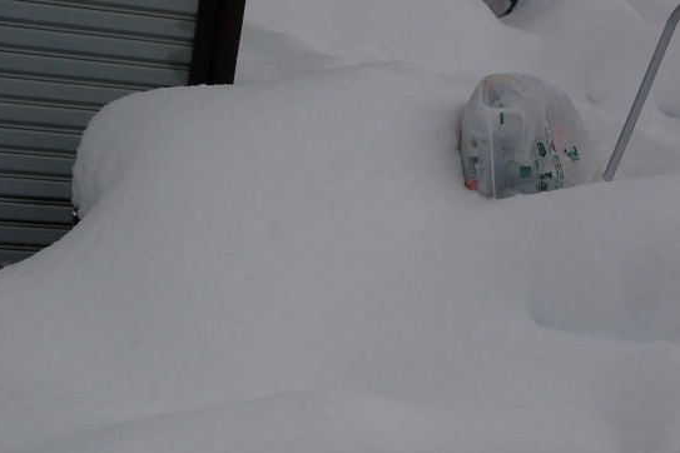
the buried trash container near <522, 138> range from camera: 4.11 m
lens-to-spot at pixel <457, 288> distance: 3.66 m
depth to the spot at pixel <257, 147>: 4.01 m
the buried trash container near <522, 138> to the spot at pixel <361, 372> straight line: 0.98 m
